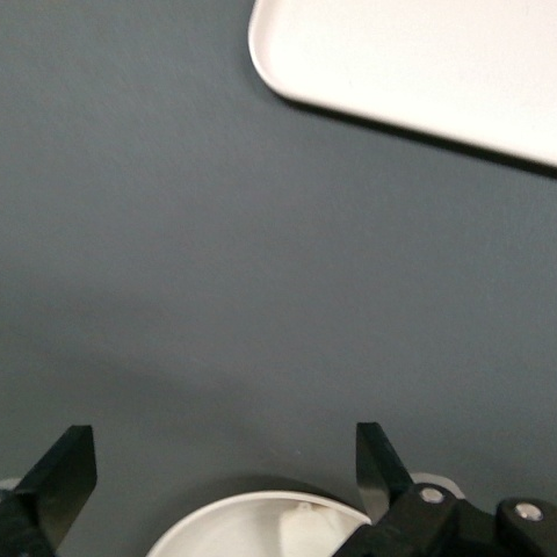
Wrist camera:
(1) If I want the fingers aimed exactly at the rectangular tray at (461,69), how do I shift them without going forward?
Solution: 12.3 cm right, 17.2 cm up
(2) Give the two-axis move, ignoring depth, that centers the gripper on the off-white bun at (322,537).
Solution: 5.0 cm right, 10.0 cm down
(3) Would a 5 cm advance of the TCP along its approach vector fall short of the off-white bun at (322,537)?
Solution: yes
